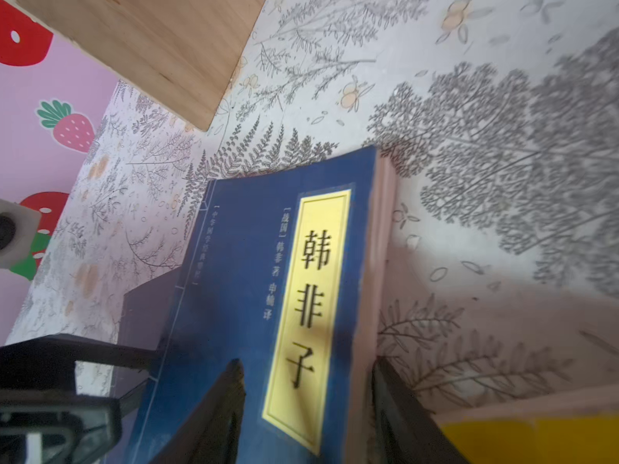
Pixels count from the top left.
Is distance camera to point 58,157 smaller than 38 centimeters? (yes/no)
No

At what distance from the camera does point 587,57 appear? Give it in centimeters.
9.6 centimeters

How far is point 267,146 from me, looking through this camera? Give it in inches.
7.4 inches

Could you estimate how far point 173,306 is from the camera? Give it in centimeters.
16.2 centimeters

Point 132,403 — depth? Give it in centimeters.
15.4 centimeters

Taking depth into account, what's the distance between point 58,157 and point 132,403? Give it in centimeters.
54.2 centimeters

